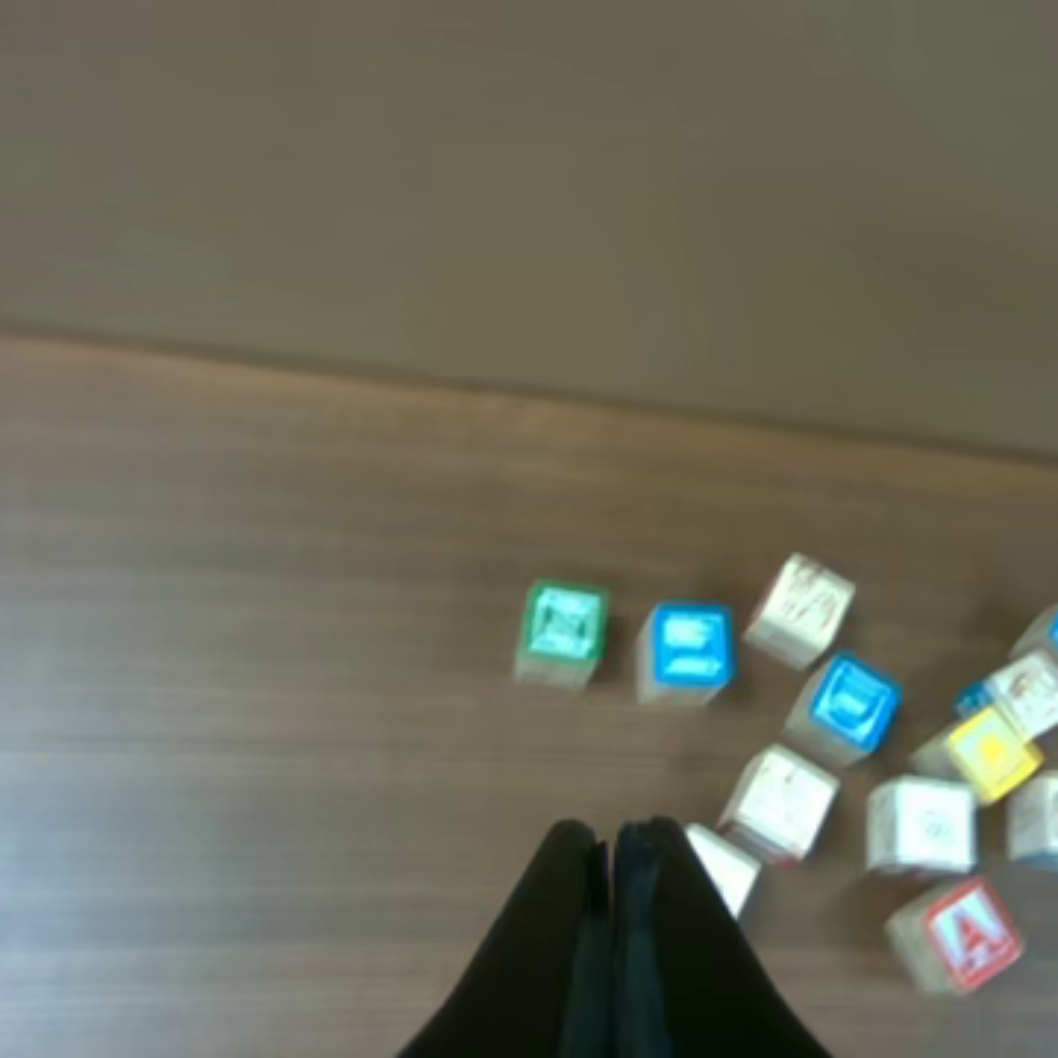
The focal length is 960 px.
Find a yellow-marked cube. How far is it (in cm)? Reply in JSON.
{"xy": [983, 753], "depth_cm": 37.5}
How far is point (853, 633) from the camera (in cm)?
42.6
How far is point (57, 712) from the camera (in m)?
0.360
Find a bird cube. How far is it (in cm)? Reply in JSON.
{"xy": [956, 941], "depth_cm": 34.4}
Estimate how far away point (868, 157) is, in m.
0.312
